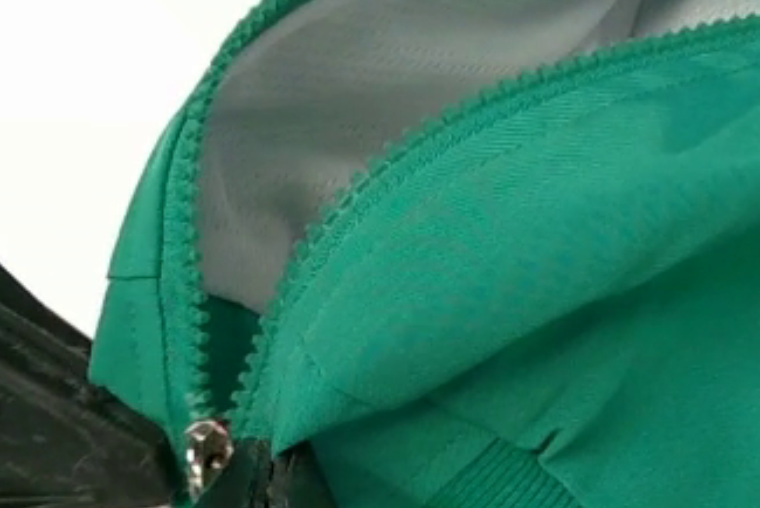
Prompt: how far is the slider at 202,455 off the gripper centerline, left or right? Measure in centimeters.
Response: Should be 1.2 cm to the left.

